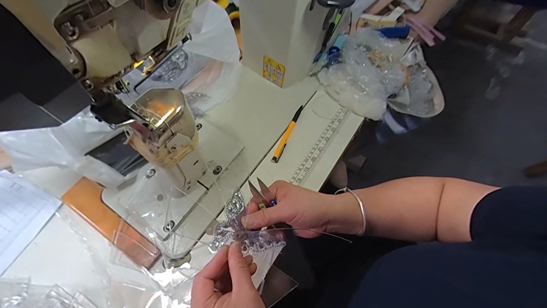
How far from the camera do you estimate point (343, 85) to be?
18.92 inches

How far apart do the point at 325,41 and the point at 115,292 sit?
0.55m

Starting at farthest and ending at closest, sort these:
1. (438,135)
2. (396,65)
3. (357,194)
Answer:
(438,135), (396,65), (357,194)

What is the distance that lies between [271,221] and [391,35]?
22.78 inches

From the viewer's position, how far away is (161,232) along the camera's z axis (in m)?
0.37

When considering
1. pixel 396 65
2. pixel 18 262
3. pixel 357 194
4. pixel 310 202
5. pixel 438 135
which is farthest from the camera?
pixel 438 135

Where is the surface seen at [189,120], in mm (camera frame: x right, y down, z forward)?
(-106, -43, 307)

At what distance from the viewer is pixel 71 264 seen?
1.200 ft

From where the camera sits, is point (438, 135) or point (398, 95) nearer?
point (398, 95)

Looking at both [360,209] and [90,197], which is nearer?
[360,209]

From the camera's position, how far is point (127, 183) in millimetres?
403

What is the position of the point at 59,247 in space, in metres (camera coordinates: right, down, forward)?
(-0.333, 0.147, 0.378)

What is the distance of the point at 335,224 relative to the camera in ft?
1.00

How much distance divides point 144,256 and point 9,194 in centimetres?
29.4

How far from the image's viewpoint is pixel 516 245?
0.20 metres

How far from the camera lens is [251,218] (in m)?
0.29

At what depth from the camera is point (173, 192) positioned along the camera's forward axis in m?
0.39

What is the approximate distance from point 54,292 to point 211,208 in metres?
0.24

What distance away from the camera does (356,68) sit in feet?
1.43

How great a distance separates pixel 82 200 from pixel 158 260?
0.16m

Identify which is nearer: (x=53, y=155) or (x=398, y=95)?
(x=53, y=155)

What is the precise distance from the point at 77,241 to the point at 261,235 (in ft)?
1.00

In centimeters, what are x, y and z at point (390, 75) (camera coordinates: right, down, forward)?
(20.4, -13.7, 42.3)
